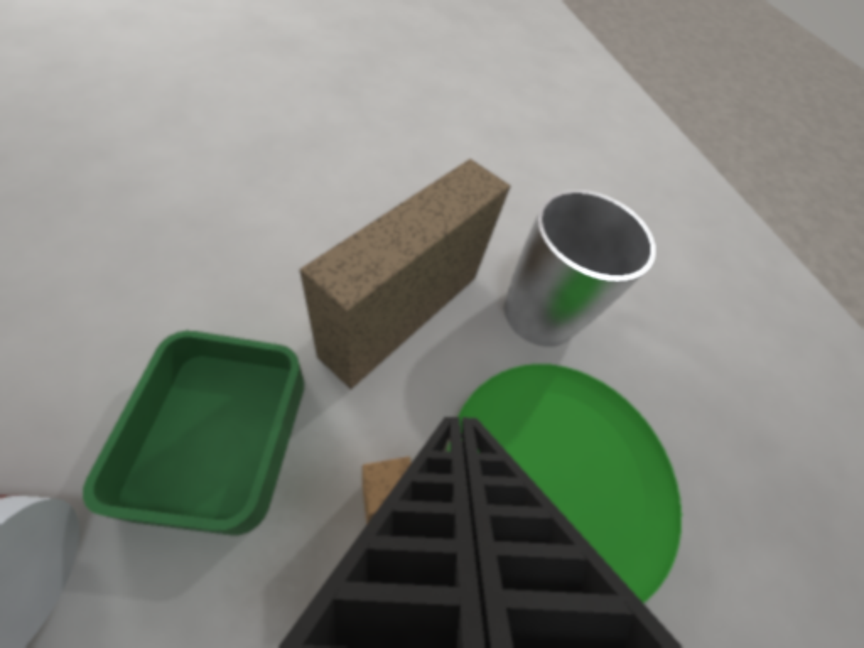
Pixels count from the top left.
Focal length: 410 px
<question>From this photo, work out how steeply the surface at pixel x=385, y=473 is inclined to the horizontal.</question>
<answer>0 deg.</answer>
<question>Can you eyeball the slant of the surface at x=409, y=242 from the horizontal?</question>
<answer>0 deg.</answer>
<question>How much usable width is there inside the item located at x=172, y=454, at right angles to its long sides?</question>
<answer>7 centimeters.</answer>
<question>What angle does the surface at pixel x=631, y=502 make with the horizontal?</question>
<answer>0 deg.</answer>
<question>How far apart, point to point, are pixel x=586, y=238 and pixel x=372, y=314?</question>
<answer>18 centimeters.</answer>
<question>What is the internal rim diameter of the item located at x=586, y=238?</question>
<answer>7 centimeters.</answer>
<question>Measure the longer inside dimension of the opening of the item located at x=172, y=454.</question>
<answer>10 centimeters.</answer>
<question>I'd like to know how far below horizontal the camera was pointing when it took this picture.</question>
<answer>57 deg.</answer>
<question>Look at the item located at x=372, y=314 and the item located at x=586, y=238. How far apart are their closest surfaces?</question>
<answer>2 centimeters.</answer>
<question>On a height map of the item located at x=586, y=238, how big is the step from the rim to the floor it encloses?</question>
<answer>9 centimeters.</answer>
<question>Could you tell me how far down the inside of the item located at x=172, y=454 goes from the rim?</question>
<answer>3 centimeters.</answer>
